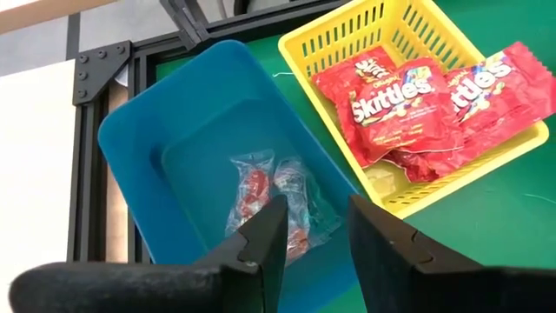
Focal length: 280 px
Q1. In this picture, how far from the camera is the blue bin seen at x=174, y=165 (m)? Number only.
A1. 0.263

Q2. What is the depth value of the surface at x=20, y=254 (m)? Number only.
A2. 0.261

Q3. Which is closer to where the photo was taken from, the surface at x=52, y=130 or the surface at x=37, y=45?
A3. surface at x=52, y=130

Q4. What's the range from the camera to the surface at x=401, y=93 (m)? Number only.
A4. 0.198

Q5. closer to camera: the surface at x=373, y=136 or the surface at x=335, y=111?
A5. surface at x=373, y=136

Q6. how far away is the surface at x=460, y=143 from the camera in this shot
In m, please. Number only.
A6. 0.188

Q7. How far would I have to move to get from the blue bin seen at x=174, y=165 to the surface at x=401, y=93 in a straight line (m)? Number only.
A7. 0.203

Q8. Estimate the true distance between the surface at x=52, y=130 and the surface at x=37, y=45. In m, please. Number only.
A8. 1.568

